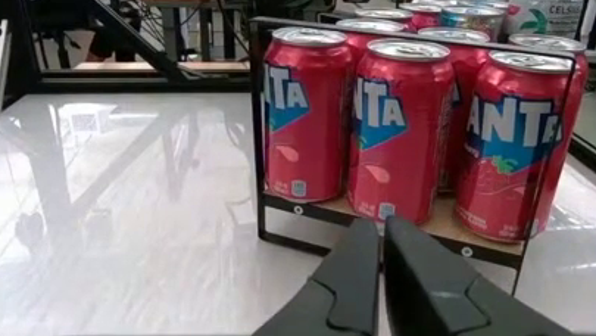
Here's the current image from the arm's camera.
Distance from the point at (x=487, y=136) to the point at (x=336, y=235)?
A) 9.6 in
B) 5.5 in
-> B
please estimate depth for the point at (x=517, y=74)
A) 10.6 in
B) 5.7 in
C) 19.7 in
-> A
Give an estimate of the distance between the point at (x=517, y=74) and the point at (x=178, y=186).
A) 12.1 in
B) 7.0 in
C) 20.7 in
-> A
